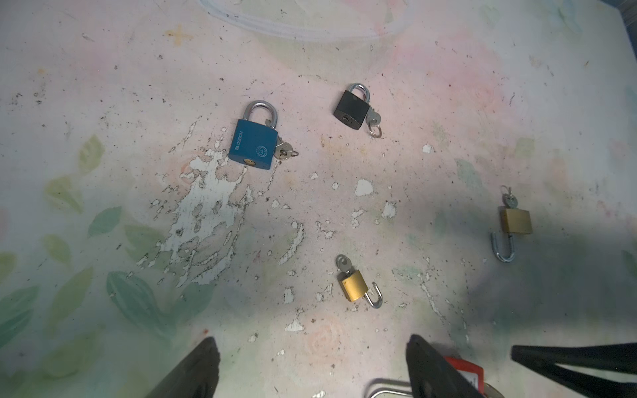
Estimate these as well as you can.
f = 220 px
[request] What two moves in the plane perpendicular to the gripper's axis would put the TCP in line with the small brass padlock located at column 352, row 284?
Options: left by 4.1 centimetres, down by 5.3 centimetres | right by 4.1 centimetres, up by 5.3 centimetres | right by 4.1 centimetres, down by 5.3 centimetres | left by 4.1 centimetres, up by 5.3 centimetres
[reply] right by 4.1 centimetres, down by 5.3 centimetres
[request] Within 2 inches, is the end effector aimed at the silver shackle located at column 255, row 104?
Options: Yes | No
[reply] No
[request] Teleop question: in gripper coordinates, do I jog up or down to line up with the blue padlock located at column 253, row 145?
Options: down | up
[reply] up
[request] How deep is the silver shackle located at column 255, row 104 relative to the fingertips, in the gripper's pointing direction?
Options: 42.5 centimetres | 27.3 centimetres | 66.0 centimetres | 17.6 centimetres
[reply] 17.6 centimetres
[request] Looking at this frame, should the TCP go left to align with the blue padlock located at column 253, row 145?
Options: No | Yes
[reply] Yes
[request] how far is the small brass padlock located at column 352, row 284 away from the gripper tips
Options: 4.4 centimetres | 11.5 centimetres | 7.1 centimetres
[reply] 11.5 centimetres
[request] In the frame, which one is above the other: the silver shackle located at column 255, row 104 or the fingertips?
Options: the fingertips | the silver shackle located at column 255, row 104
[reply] the silver shackle located at column 255, row 104
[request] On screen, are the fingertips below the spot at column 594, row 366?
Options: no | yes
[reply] no
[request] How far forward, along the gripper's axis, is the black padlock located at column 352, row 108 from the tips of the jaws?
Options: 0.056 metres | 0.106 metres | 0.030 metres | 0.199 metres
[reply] 0.199 metres
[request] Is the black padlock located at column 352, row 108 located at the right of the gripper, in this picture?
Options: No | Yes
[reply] Yes
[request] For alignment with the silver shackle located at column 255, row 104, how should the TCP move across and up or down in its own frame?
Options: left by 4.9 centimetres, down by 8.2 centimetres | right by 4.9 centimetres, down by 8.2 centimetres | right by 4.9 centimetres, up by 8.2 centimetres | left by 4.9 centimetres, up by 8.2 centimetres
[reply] left by 4.9 centimetres, up by 8.2 centimetres
